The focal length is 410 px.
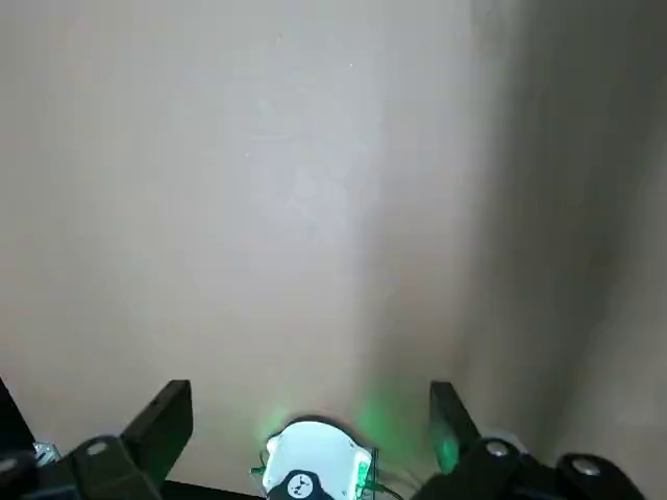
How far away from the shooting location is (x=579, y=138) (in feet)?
1.390

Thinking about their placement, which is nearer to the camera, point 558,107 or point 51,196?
point 558,107

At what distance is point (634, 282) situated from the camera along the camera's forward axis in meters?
0.483

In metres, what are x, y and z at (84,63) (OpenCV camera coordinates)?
(-0.303, -0.233, 0.484)

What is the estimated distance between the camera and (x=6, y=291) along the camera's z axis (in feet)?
2.262

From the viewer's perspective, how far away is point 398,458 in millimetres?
702

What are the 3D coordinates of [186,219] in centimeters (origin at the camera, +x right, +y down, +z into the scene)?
(-20.6, -5.1, 55.8)

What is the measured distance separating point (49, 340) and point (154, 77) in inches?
21.18

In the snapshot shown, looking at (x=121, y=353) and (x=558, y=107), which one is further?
(x=121, y=353)

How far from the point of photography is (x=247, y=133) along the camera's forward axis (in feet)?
1.599

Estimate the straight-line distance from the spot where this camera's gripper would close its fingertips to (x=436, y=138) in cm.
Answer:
36.7

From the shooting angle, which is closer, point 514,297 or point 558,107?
point 558,107

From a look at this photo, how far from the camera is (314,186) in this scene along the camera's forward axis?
503 mm

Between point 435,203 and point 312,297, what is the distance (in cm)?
21.7

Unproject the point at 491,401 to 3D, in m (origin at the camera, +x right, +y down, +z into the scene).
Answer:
(0.235, 0.220, 0.605)

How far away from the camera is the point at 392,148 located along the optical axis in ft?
1.523

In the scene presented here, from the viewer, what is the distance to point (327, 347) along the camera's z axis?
2.018ft

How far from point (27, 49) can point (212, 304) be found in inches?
15.65

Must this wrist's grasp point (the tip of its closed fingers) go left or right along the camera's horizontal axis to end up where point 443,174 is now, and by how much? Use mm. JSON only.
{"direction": "right", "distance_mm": 133}

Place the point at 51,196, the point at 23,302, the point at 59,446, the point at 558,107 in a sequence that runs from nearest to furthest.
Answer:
the point at 558,107 → the point at 51,196 → the point at 23,302 → the point at 59,446

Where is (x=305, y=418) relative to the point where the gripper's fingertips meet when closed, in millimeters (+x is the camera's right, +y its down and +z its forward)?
(-43, 231, 541)

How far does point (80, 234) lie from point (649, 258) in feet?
2.507

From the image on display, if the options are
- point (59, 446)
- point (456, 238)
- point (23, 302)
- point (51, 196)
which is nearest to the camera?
point (456, 238)

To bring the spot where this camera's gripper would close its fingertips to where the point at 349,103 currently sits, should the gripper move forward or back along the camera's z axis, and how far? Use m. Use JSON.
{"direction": "forward", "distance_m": 0.295}

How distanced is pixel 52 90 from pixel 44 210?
18.5cm

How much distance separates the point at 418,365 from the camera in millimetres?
599

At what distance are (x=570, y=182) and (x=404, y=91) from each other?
0.210 meters
